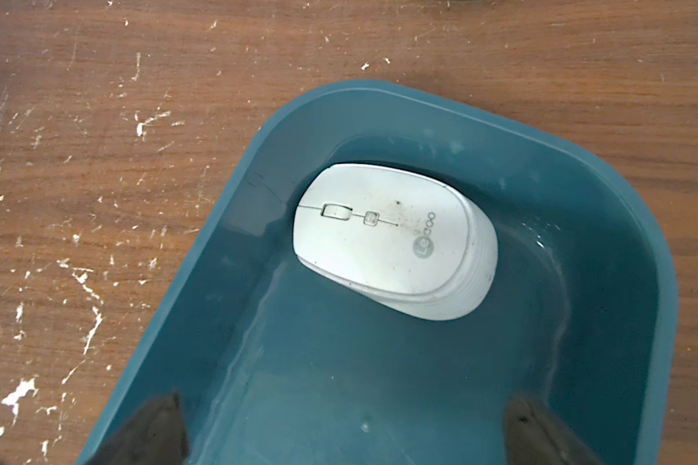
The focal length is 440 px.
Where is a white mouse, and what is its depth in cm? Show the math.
Pixel: (392, 234)
Endpoints: (301, 198), (493, 276)
Size in the image = sqrt((493 - 301)^2 + (276 - 198)^2) = 207 px
True size ≈ 9.6 cm
Distance from the camera = focal length * true size / size in the image = 440 * 9.6 / 207 = 20.4 cm
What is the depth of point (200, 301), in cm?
17.9
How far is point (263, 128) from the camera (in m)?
0.189
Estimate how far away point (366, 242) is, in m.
0.201
